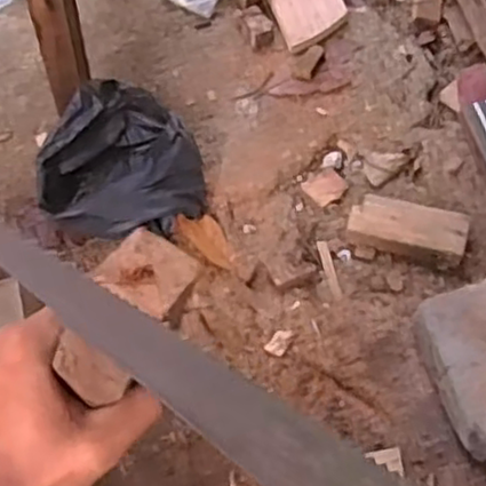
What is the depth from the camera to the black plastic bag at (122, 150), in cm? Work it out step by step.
Edge pixels: (36, 162), (202, 162)
Actual size parallel to the image plane ≈ 20.9 cm
Apparent size = 202 - 36 = 166 px
Focal length ≈ 790 px
Depth = focal length · actual size / apparent size = 790 · 20.9 / 166 = 99.5 cm
